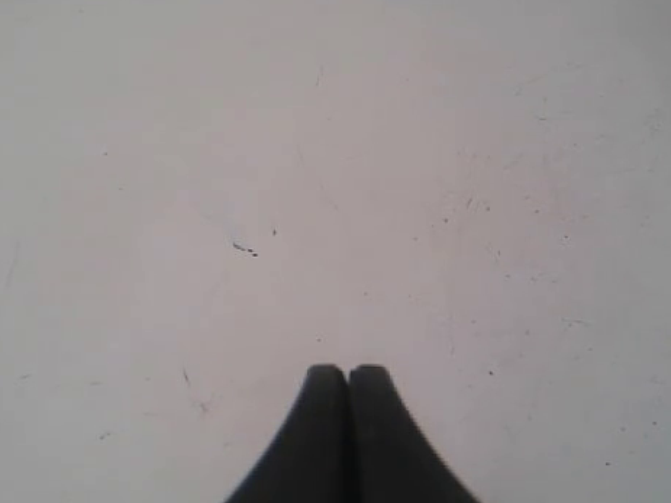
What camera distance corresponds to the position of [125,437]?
249 mm

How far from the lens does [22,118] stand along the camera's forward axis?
0.382m

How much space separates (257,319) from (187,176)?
0.100 metres

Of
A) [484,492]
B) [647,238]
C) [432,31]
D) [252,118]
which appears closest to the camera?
[484,492]

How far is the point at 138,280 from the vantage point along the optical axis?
0.298 m

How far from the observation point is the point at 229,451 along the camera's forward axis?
0.799 feet

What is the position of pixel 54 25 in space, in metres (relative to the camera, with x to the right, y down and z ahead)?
(-0.179, -0.144, 0.454)

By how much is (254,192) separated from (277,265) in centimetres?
5.1

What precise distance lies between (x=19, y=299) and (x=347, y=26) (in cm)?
26.4

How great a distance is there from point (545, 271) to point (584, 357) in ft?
0.144

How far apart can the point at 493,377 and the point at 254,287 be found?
10.1cm

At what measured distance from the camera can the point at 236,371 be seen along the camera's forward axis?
0.265 metres

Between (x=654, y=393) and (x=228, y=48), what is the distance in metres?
0.307

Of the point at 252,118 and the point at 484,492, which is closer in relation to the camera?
the point at 484,492

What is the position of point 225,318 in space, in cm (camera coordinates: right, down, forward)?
(-4.4, 2.6, 28.3)

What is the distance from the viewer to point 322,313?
0.931 ft

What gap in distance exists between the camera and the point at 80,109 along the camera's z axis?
38.8 cm

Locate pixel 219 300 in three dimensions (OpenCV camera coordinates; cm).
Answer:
(-4.7, 2.0, 28.9)

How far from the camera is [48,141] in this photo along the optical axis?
0.367m

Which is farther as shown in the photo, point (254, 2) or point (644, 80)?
point (254, 2)

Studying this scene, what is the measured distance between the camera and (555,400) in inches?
10.00

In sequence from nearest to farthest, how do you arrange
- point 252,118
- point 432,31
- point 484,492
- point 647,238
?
point 484,492
point 647,238
point 252,118
point 432,31
